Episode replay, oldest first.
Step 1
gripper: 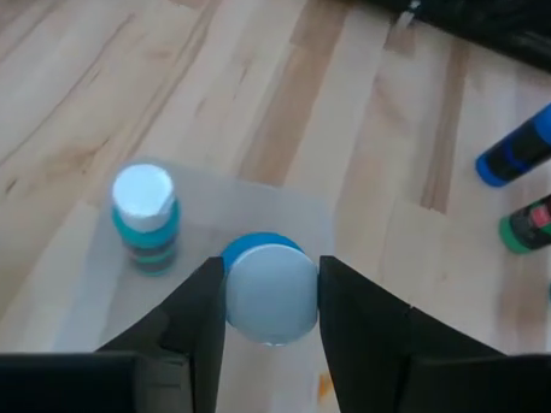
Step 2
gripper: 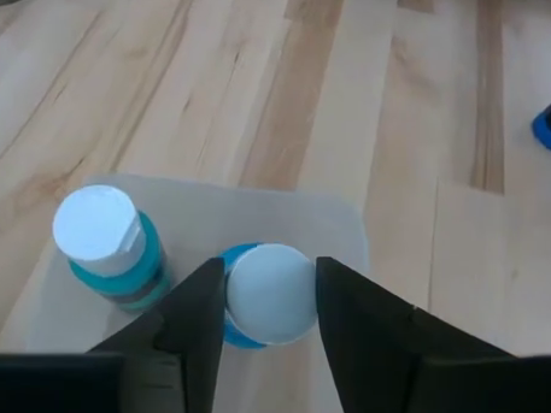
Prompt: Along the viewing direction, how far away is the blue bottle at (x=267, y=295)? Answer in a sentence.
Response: The camera is separated from the blue bottle at (x=267, y=295) by 10.3 centimeters.

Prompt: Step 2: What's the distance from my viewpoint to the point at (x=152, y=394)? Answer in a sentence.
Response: The point at (x=152, y=394) has a depth from the camera of 4.0 centimeters.

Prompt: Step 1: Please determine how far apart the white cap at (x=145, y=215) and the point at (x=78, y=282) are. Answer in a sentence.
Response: From the white cap at (x=145, y=215) to the point at (x=78, y=282) it is 11.4 centimeters.

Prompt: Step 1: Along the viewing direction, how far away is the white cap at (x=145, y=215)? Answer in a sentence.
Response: The estimated depth of the white cap at (x=145, y=215) from the camera is 16.5 centimeters.

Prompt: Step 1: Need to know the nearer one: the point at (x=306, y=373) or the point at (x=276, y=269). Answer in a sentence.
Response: Of the point at (x=306, y=373) and the point at (x=276, y=269), the shallower in depth is the point at (x=276, y=269).

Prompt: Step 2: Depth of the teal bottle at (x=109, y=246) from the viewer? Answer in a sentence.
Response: Along the camera's viewing axis, the teal bottle at (x=109, y=246) is 11.6 centimeters out.

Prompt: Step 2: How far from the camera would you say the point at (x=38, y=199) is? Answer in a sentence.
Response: In camera coordinates, the point at (x=38, y=199) has a depth of 22.5 centimeters.

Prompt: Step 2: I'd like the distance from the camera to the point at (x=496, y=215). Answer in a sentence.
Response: Judging by eye, the point at (x=496, y=215) is 25.9 centimeters from the camera.

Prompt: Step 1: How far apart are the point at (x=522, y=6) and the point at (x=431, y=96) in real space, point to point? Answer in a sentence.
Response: A straight line from the point at (x=522, y=6) to the point at (x=431, y=96) would be 12.5 centimeters long.

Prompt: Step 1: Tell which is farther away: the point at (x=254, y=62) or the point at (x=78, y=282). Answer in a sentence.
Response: Out of the point at (x=254, y=62) and the point at (x=78, y=282), the one further from the camera is the point at (x=254, y=62).

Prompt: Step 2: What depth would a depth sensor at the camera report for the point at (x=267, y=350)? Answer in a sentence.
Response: Seen from the camera, the point at (x=267, y=350) lies at a depth of 20.6 centimeters.

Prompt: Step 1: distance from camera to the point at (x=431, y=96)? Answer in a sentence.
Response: Relative to the camera, the point at (x=431, y=96) sits at a depth of 38.2 centimeters.

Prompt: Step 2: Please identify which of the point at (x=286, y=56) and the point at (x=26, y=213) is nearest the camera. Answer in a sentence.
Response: Of the point at (x=26, y=213) and the point at (x=286, y=56), the one nearer the lens is the point at (x=26, y=213).

